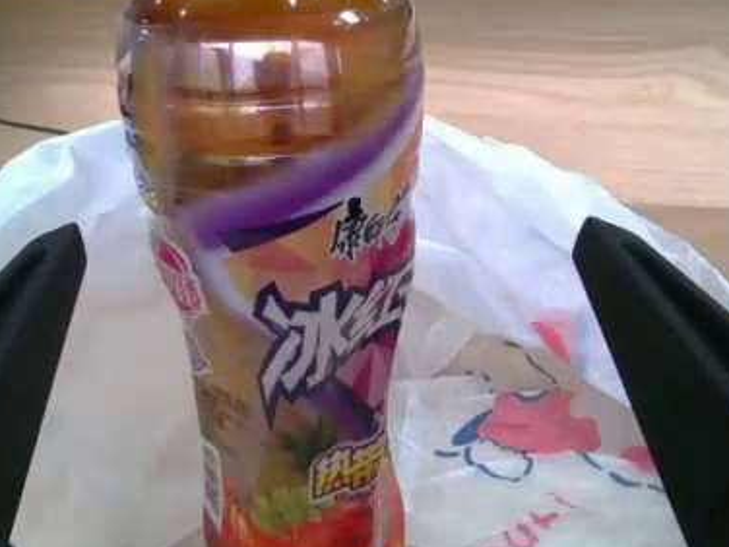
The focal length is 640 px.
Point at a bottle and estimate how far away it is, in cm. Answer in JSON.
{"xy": [272, 72], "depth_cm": 10.8}
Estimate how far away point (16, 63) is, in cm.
52.5
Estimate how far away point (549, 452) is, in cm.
25.9
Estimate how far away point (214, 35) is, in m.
0.110
